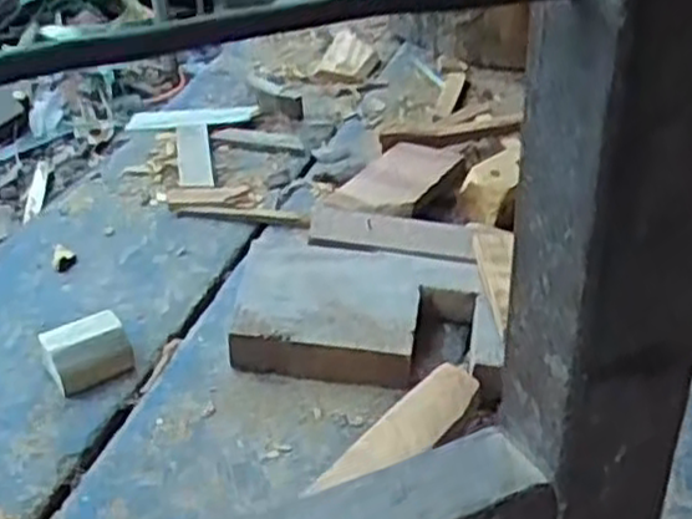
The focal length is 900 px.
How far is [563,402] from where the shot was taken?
6.66 inches

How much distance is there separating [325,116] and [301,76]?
0.417 ft

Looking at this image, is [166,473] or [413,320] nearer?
[166,473]

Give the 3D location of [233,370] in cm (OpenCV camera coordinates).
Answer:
(-8.7, 8.6, 69.5)

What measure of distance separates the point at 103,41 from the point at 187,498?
5.773ft

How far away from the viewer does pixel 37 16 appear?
2119 millimetres

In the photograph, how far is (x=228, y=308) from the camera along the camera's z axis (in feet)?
2.490

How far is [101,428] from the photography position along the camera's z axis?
0.650 metres

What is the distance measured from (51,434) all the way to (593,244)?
1.847 ft

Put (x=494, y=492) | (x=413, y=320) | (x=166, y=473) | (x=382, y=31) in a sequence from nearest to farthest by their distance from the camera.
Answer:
(x=494, y=492)
(x=166, y=473)
(x=413, y=320)
(x=382, y=31)

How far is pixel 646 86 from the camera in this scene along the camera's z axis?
138 millimetres

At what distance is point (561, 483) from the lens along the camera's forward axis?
0.179m

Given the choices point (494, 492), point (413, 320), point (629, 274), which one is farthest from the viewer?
point (413, 320)

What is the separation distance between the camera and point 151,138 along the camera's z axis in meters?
0.986

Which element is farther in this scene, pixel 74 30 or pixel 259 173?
pixel 74 30

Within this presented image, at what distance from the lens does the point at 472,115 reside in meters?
1.050

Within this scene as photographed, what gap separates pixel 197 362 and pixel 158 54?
5.205 feet

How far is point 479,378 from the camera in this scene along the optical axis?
25.97 inches

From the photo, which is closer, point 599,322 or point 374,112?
point 599,322

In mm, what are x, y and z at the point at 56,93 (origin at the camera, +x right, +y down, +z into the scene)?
(-661, -378, 2065)

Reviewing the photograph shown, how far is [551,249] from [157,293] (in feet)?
2.108

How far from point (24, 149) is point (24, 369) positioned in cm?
135.2

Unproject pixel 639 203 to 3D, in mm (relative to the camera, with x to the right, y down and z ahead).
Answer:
(48, -9, 149)
